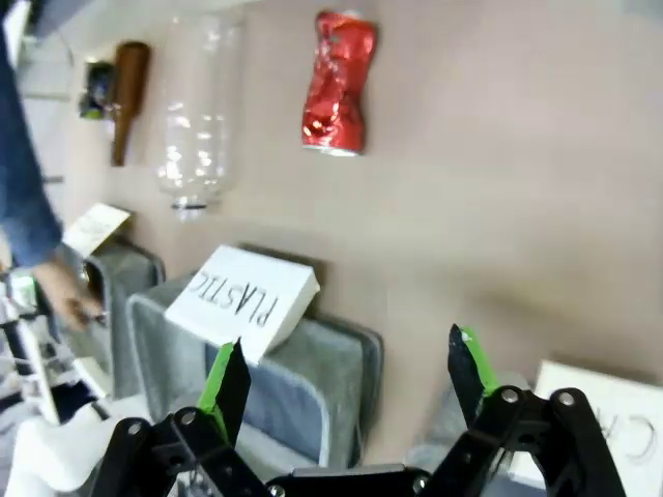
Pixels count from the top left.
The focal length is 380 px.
> Work out how far the point at (587, 460) is from the camera's viewpoint. I need it in centimetres. Leave out the unit.
6.8
> Work out how far the point at (346, 220) is from the camera's viewpoint. I need it in centimetres. Leave out the unit.
35.5
> Work out how far the point at (222, 447) is from the camera's viewpoint. I need it in centimetres. Leave out the unit.
8.7
